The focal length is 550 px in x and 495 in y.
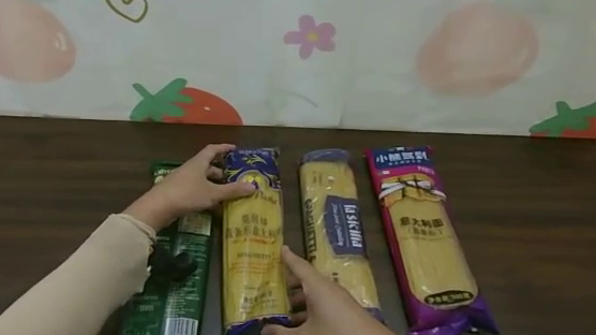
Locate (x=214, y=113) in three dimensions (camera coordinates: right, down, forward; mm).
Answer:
(-124, -89, 802)

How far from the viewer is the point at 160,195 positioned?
1.946ft

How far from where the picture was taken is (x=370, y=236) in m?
0.720

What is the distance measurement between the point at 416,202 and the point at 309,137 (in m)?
0.225

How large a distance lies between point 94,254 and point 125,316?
0.388ft

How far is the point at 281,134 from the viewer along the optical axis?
88.1 cm

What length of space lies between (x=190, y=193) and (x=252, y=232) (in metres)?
0.089

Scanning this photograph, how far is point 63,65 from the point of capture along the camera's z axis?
2.369 ft

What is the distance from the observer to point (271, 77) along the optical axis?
2.511 feet

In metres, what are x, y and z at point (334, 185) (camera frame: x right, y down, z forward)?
(0.045, 0.024, 0.719)

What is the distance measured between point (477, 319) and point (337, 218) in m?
0.191

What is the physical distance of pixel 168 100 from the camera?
78.8 centimetres

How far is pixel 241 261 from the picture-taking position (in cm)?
62.4

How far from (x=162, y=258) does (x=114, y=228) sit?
0.234 ft

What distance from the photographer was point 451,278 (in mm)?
636

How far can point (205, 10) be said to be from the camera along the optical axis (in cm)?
66.4

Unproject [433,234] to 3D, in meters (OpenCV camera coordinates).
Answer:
(0.161, 0.086, 0.683)

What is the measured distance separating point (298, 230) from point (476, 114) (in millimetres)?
340
